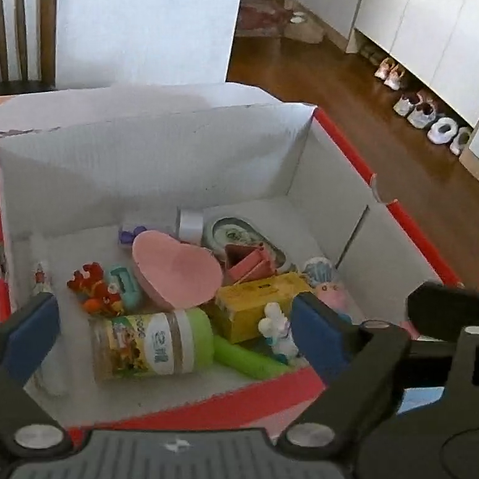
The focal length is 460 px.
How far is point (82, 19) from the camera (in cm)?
113.9
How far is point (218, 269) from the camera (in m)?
0.36
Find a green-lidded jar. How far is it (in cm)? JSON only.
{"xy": [175, 342], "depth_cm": 28.5}
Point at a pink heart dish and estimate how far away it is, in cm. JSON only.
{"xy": [178, 275], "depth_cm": 33.9}
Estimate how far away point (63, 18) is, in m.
1.12
